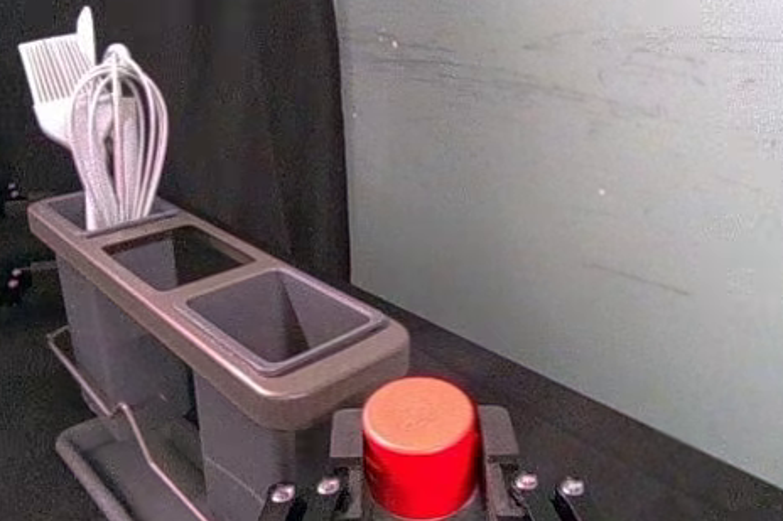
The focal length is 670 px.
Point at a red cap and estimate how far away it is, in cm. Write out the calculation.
Pixel: (412, 486)
Opposite edges: (421, 378), (421, 518)
Span in pixels = 518 - 378 = 140 px
Physical span: about 2.9 cm
Depth = focal length * physical span / span in pixels = 670 * 2.9 / 140 = 13.9 cm
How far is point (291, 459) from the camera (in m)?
0.209
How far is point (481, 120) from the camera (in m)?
0.820
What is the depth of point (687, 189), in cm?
65.6
